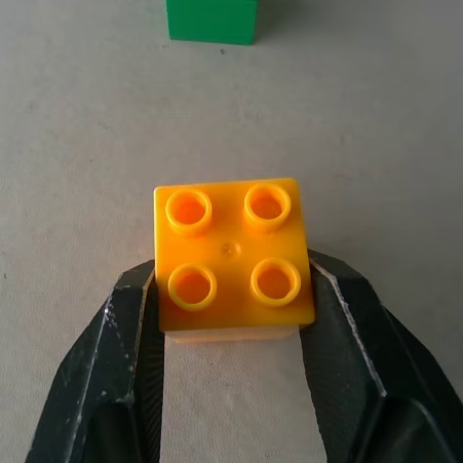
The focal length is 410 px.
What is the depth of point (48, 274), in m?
0.13
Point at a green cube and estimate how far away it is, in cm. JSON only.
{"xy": [216, 21], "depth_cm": 14.7}
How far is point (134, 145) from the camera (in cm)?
14.2
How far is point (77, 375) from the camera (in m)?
0.06
